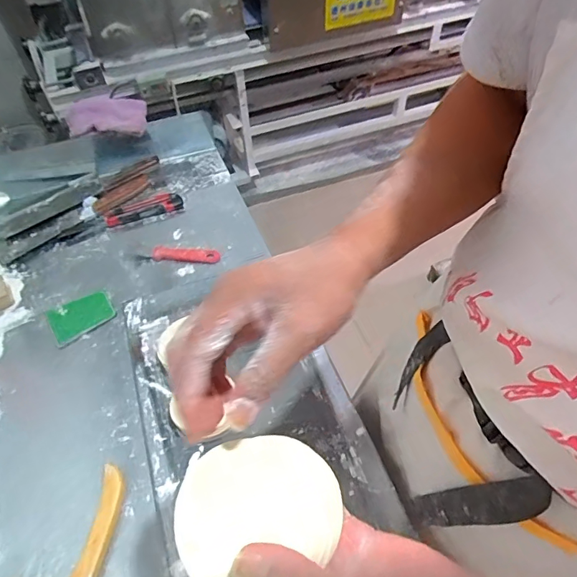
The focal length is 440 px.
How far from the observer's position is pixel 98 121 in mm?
855

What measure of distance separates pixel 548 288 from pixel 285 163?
2.218 metres

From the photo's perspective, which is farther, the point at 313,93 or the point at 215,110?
the point at 313,93

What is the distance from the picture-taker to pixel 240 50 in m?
1.707

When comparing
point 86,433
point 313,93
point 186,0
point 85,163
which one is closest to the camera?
point 86,433

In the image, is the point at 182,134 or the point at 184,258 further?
the point at 182,134

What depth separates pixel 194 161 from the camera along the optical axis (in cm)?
99.2

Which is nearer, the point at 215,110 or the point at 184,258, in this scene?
the point at 184,258

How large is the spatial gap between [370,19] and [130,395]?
5.993 ft

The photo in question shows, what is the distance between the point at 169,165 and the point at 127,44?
2.673ft

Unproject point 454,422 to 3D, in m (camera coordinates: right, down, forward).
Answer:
(0.146, 0.118, 0.390)

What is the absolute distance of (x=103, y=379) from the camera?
65.3 cm

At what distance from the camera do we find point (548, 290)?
258 mm

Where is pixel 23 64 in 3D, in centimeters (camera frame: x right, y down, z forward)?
(-98.8, -83.7, 165.3)

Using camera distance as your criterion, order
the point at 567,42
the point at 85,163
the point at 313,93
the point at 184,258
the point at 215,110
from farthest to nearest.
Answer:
the point at 313,93 > the point at 215,110 > the point at 85,163 > the point at 184,258 > the point at 567,42

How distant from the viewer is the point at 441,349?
41.4 centimetres

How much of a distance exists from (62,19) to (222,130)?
2.429 ft

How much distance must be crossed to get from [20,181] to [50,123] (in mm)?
772

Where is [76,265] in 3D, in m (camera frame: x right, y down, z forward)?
(-0.375, -0.041, 0.785)

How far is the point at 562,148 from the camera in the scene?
23.1 centimetres

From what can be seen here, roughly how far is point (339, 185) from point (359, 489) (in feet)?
6.978

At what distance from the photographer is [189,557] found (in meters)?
0.244

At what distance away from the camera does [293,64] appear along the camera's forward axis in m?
1.872
